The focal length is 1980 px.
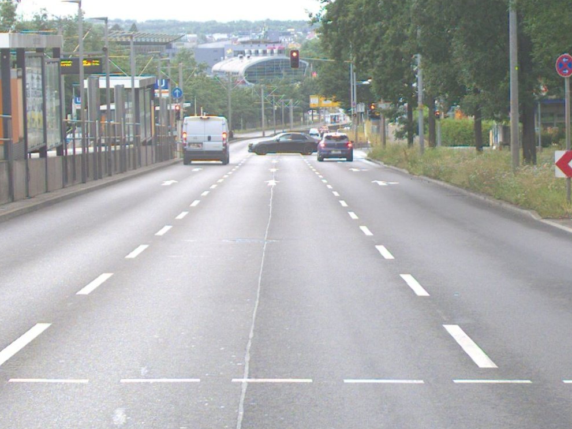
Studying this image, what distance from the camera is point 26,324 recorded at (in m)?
16.3

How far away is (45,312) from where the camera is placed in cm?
1747

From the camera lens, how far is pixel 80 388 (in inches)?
480

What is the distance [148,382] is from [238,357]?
177 cm

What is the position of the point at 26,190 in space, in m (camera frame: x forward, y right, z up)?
(40.27, -5.29, 0.48)

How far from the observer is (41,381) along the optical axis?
12504 millimetres

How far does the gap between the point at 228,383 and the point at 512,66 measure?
36.9 m

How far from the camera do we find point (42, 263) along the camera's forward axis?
78.0ft

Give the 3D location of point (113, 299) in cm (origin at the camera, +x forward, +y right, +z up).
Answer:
(1868, -162, -80)

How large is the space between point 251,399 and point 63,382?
1.40 m

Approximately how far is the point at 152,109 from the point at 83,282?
53780mm

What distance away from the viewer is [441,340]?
595 inches

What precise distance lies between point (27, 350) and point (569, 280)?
8.55 m

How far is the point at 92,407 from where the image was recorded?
11371 millimetres

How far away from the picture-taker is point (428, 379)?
1282 cm

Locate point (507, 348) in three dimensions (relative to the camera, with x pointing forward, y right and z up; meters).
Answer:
(14.73, 1.64, -0.99)

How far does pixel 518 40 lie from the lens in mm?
49304
